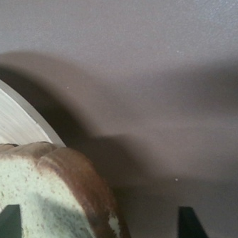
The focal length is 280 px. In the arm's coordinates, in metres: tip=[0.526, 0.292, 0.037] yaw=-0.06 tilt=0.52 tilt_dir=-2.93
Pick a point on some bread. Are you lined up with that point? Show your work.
Bread: at (59, 221)
Spot straight below the gripper: (102, 214)
Offset right in the image ≈ -0.014 m
Offset up in the image ≈ 0.004 m
Image right, in the arm's axes = (cos(yaw), sin(yaw)) = (cos(-0.06), sin(-0.06)) = (0.998, -0.060)
Image up, in the arm's axes = (-sin(yaw), cos(yaw)) = (0.060, 0.998)
Move = offset right × image right + offset up × image up = -0.014 × (0.998, -0.060) + 0.004 × (0.060, 0.998) = (-0.014, 0.005) m
New position = tip + move = (0.526, 0.292) + (-0.014, 0.005) = (0.512, 0.297) m
Distance to move = √((-0.014)² + 0.005²) = 0.015 m
Lined up (within 0.02 m)? 0.015 < 0.02, so yes
